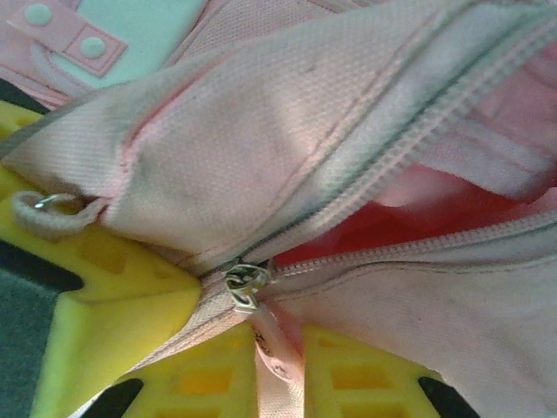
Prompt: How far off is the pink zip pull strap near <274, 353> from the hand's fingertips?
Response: 0.4cm

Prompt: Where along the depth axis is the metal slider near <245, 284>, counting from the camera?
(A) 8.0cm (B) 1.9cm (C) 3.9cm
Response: (A) 8.0cm

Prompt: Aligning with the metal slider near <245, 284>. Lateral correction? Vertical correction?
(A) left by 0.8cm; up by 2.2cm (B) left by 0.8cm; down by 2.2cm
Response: (A) left by 0.8cm; up by 2.2cm

